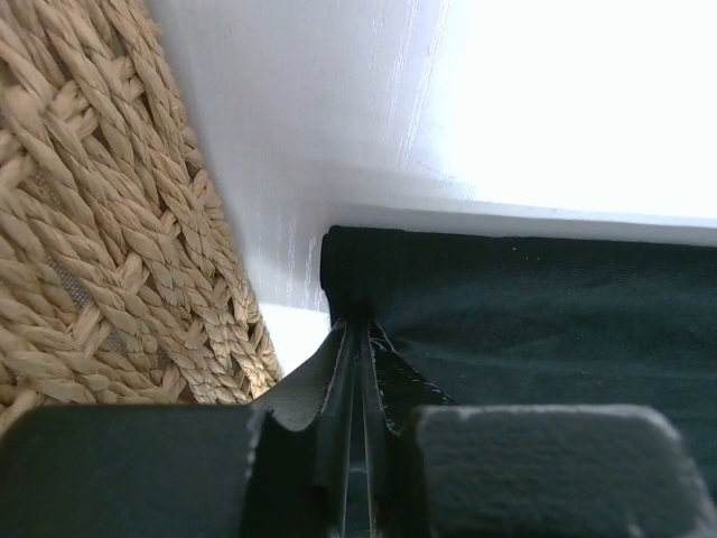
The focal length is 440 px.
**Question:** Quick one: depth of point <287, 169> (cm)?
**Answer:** 11.4 centimeters

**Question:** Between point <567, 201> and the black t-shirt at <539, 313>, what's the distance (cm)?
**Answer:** 4.4 centimeters

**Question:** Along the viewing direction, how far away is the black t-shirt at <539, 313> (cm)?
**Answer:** 14.0 centimeters

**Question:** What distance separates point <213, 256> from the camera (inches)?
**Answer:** 4.8 inches

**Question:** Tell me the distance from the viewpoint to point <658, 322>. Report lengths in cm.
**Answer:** 13.8 centimeters

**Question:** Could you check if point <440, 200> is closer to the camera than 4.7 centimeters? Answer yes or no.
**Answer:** No

